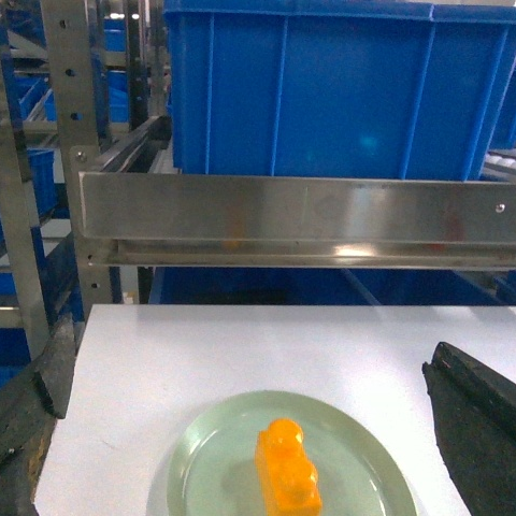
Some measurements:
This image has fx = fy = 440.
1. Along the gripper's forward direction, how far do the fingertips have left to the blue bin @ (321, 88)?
14.4 in along the approach axis.
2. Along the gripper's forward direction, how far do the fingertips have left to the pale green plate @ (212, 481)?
5.2 in along the approach axis.
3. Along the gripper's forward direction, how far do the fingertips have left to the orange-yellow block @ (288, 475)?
4.2 in along the approach axis.
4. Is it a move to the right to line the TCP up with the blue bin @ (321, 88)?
Yep
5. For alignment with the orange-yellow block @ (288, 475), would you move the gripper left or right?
I'm going with right.
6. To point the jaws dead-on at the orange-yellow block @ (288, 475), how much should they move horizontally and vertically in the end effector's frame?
Go 1.8 in to the right and 8.0 in down.
